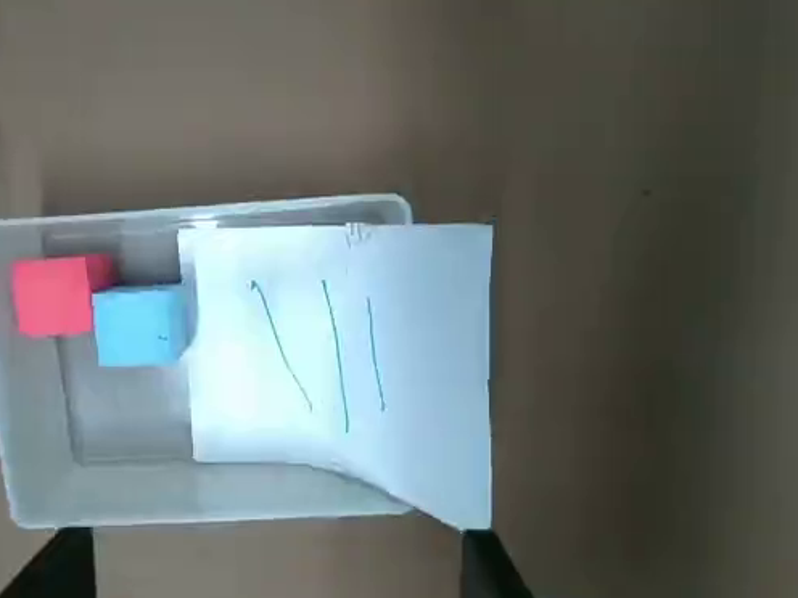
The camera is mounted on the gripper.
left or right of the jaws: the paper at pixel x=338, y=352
right

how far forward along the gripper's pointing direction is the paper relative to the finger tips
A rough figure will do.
around 40 centimetres

